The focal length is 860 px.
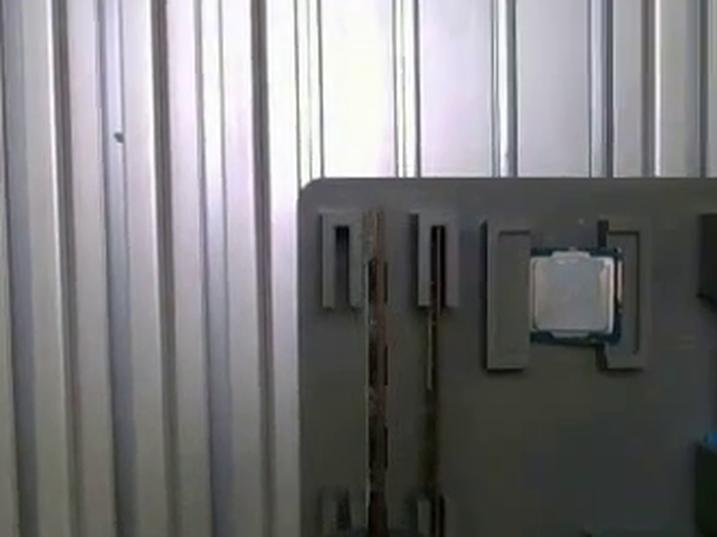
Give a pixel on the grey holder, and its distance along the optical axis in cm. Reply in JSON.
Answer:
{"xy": [551, 457], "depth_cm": 34.6}

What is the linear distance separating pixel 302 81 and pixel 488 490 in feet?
0.591

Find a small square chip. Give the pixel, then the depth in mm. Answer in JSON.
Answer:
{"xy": [570, 295], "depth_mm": 336}

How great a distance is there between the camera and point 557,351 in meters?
0.344

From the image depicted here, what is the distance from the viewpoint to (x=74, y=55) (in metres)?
0.338

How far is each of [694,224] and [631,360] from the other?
6.0 centimetres

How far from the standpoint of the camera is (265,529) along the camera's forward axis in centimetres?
34.7

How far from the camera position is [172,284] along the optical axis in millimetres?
343

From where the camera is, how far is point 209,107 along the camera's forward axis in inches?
13.45

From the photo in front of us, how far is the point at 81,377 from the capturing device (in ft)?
1.118

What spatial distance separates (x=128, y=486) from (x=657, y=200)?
242 mm

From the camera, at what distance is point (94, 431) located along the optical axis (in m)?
0.342

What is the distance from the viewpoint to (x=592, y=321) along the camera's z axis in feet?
1.102

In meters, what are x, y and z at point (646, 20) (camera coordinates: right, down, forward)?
(0.115, -0.100, 0.351)

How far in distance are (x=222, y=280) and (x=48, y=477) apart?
0.107 meters

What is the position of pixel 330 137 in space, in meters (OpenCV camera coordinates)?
(-0.012, -0.052, 0.345)

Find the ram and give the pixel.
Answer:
[375, 457]
